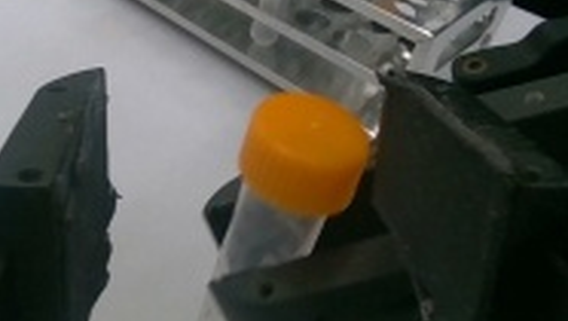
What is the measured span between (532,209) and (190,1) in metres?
0.323

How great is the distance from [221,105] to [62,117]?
0.253 metres

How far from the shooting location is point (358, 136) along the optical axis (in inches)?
4.48

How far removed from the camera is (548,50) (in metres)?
0.163

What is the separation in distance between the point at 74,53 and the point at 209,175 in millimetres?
111

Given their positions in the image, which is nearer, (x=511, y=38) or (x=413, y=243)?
(x=413, y=243)

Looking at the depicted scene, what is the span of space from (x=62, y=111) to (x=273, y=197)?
0.133 feet

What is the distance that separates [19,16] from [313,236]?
299 mm

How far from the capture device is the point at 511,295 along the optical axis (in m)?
0.080

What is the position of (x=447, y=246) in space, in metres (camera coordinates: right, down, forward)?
(0.020, 0.010, 0.087)

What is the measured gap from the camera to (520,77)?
0.163m

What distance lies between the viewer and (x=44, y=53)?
0.339m

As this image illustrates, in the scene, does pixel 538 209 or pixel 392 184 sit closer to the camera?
pixel 538 209

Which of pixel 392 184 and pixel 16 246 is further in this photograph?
pixel 392 184

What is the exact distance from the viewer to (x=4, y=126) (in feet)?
0.961

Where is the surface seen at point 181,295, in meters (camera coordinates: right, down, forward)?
(-0.039, 0.050, 0.250)

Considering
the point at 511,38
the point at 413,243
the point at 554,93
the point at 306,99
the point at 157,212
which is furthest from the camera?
the point at 511,38

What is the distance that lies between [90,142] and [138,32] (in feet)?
0.978

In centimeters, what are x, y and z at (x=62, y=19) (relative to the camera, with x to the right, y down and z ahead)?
(-12.8, -8.1, 36.7)

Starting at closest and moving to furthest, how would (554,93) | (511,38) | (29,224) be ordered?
1. (29,224)
2. (554,93)
3. (511,38)

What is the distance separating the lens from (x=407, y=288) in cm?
12.0

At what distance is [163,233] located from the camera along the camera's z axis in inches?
10.60

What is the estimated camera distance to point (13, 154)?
0.077m
